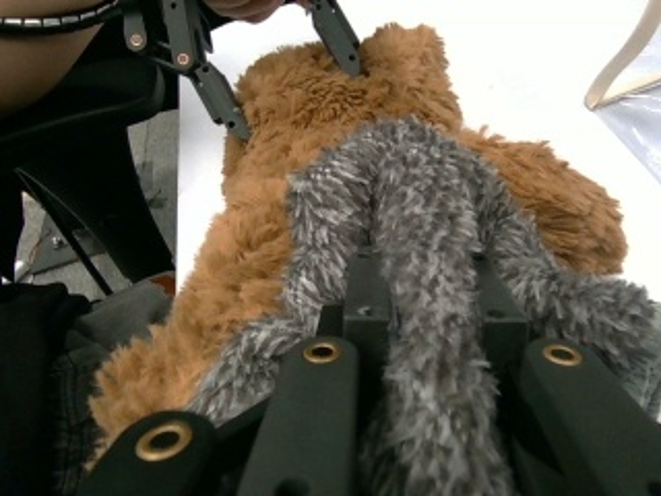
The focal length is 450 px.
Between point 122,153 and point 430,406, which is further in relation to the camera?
point 122,153

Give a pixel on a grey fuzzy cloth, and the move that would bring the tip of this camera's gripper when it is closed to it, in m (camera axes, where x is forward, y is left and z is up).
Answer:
[420,195], offset (-0.012, -0.001, 0.018)

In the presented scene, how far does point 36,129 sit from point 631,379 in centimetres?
45.5

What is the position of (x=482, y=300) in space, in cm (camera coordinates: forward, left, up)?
(7.7, -2.7, -0.9)

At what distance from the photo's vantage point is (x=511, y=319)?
2.78 inches

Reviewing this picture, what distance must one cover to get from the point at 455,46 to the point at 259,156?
264 mm

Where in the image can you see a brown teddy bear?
[265,249]

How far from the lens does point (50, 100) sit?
0.410 meters

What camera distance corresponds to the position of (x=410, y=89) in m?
0.199

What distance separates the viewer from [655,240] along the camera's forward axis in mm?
231

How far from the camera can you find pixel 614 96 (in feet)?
0.950

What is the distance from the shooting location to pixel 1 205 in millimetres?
1169

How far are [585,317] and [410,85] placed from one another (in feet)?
0.482

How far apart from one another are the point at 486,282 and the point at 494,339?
0.014 m

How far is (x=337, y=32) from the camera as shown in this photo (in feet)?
0.673

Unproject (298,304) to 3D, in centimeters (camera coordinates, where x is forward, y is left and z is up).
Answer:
(9.5, 0.6, -1.2)

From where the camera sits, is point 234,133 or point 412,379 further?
point 234,133

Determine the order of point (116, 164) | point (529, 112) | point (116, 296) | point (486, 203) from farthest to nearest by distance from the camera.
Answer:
1. point (116, 164)
2. point (116, 296)
3. point (529, 112)
4. point (486, 203)

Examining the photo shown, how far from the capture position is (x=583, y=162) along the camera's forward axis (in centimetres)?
27.4
